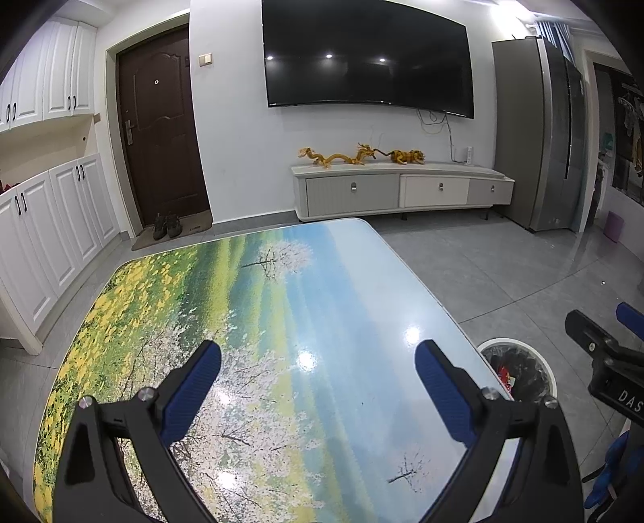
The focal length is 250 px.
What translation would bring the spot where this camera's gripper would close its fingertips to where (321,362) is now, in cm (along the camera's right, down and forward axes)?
(0.3, 5.8, 10.9)

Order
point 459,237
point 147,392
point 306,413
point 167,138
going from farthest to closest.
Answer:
point 167,138
point 459,237
point 306,413
point 147,392

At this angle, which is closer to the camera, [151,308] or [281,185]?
[151,308]

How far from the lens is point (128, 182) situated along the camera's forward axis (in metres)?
1.76

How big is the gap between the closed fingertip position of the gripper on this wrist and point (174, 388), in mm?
80

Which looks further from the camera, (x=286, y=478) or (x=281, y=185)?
(x=281, y=185)

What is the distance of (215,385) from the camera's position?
21.6cm

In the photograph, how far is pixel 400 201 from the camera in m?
1.49

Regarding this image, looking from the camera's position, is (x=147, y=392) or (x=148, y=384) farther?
(x=148, y=384)

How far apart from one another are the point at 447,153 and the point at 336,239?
177.4cm

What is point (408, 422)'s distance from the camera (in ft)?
0.57

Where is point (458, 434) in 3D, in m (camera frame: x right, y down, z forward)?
(0.048, 0.056, 0.061)

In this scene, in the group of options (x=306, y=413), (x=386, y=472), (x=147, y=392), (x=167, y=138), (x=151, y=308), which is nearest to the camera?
(x=147, y=392)

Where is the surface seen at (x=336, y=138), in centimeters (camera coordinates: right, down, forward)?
(11.8, -87.4, 147.0)

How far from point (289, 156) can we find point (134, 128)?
65.42 inches

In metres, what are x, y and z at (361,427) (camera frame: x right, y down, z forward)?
(0.036, 0.132, 0.177)

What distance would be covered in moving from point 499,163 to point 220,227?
245.2cm

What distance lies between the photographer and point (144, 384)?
0.686ft

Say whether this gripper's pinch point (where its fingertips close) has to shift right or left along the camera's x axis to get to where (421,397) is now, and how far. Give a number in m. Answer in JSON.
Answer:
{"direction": "right", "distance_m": 0.095}

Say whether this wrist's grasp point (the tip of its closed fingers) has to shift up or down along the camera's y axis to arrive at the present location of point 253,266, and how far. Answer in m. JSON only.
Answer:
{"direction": "up", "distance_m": 0.042}

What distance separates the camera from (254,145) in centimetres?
140.9

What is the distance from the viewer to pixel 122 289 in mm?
370

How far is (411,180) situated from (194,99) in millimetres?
1503

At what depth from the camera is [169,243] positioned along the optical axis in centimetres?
167.5

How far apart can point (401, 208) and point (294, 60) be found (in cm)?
117.8

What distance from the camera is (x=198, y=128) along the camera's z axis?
4.171 feet

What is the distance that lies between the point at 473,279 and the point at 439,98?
4.334ft
